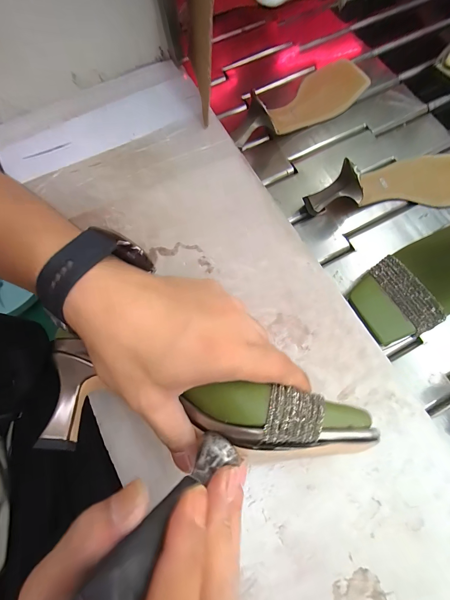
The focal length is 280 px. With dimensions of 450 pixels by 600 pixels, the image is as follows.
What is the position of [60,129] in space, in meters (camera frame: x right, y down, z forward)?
(-0.192, -0.198, 0.320)

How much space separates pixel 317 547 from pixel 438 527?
96 mm

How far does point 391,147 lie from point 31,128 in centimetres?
46.0

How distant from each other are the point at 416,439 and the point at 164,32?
51.9 centimetres

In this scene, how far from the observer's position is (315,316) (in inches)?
10.23

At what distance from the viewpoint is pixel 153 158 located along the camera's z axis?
0.306 meters

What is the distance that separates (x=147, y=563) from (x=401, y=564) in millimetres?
209

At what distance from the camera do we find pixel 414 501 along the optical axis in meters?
0.218

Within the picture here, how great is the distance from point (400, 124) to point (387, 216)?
155 millimetres

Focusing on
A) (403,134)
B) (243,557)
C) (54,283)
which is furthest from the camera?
(403,134)

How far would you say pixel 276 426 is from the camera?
0.165 meters

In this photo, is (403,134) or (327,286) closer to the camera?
(327,286)

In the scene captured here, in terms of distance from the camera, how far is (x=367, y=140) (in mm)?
383

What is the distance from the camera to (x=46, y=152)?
1.017 feet

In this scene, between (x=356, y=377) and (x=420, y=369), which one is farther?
(x=420, y=369)

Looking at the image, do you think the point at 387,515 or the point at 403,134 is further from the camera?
the point at 403,134

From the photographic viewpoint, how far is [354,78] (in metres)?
0.398

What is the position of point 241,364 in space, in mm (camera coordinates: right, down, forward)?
(10, 37, 159)

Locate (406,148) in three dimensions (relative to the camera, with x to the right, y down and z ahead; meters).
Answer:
(0.250, -0.209, 0.378)

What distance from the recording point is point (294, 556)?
0.209 metres

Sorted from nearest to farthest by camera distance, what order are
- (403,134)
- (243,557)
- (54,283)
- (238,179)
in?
1. (54,283)
2. (243,557)
3. (238,179)
4. (403,134)

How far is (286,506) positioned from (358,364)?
5.17 inches

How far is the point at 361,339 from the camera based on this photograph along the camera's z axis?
256 mm
